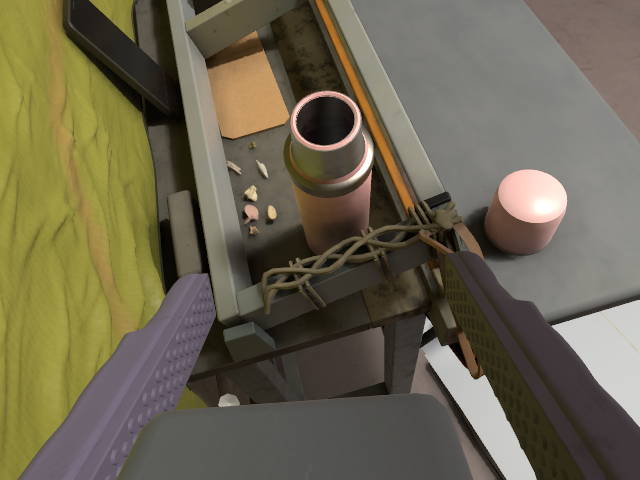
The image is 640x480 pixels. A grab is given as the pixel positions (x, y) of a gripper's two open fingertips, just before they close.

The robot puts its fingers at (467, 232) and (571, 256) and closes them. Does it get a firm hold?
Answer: No

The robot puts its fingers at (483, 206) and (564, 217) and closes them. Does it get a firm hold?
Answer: Yes

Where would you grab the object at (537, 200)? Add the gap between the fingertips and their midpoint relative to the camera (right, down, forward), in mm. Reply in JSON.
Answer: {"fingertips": [[480, 197], [570, 231]], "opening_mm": 82, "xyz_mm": [188, -24, 443]}

